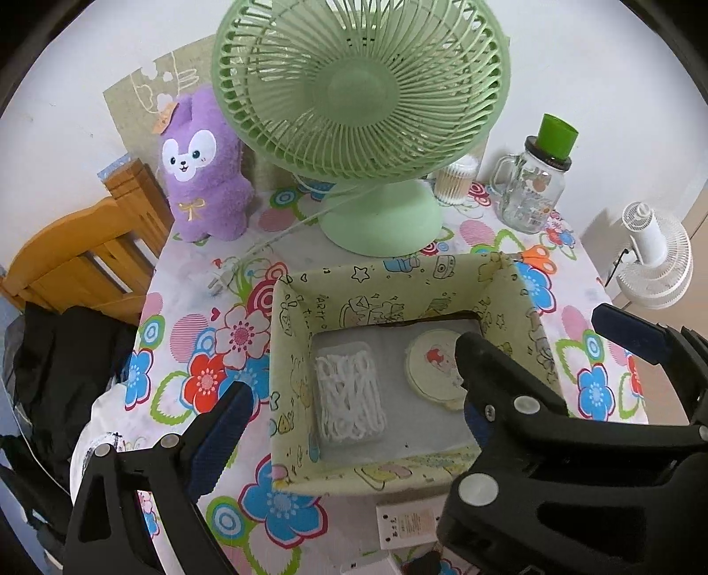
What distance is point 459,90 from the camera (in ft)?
0.400

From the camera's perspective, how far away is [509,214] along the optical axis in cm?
34.7

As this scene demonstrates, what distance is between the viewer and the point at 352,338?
26.5 cm

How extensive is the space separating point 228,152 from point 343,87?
0.222 metres

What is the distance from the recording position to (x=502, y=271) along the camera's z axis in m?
0.208

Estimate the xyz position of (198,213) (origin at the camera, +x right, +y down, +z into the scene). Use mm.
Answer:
(-211, -128, 303)

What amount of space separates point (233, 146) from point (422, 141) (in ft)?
0.803

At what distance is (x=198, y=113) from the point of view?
0.234m

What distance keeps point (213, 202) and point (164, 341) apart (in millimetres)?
189

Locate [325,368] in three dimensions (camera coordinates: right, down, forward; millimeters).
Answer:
(-28, 53, 238)

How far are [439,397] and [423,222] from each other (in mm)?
226

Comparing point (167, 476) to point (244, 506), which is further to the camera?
point (244, 506)

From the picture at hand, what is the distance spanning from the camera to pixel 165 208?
368 mm

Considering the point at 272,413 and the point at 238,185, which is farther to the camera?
the point at 238,185

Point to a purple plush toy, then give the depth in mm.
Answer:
[199, 168], 264 mm

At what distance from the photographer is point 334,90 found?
12.5cm

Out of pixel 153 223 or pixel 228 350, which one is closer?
pixel 228 350

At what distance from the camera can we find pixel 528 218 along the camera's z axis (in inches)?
12.84

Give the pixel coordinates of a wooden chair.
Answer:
[79,256]
